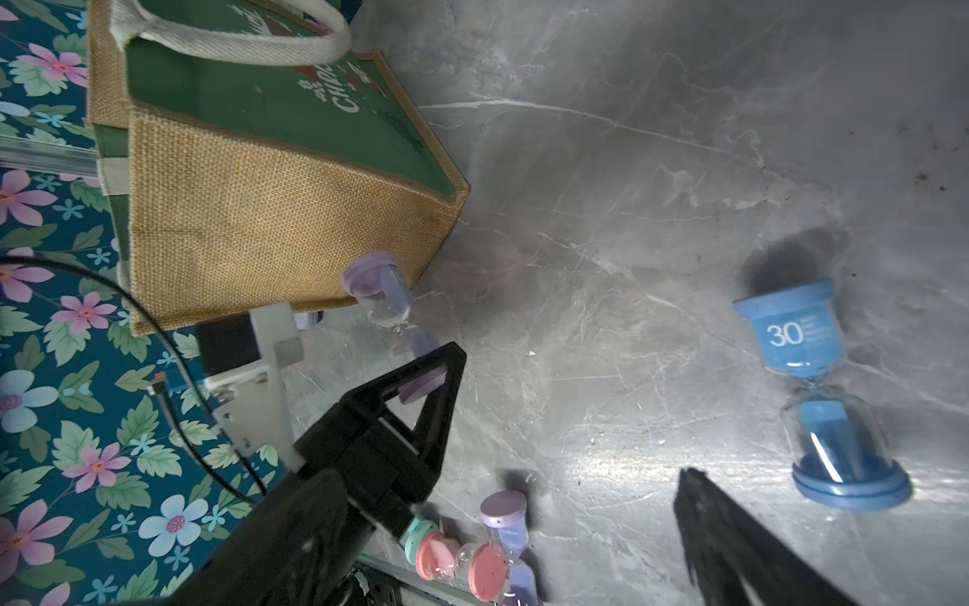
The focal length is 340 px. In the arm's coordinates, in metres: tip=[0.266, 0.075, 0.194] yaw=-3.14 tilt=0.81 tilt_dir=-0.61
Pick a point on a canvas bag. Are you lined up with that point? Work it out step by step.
Canvas bag: pixel (273, 226)
Spot straight below the gripper: (675, 366)
Offset right in the picture ≈ -0.249 m
Offset up in the picture ≈ 0.093 m
Picture right, in the arm's axes = (cos(yaw), sin(yaw)) = (cos(-3.14), sin(-3.14)) = (-1.000, -0.002)
Picture up, in the arm's axes = (-sin(yaw), cos(yaw)) = (0.002, -1.000)
Move = offset right × picture right + offset up × picture up = -0.249 × (-1.000, -0.002) + 0.093 × (0.002, -1.000) = (0.249, -0.093) m
Target = tip + move = (0.266, 0.075) + (0.249, -0.093) = (0.515, -0.018) m
Length of the move = √(0.249² + (-0.093)²) = 0.266 m
Lined up (within 0.02 m)? 0.266 ≥ 0.02, so no
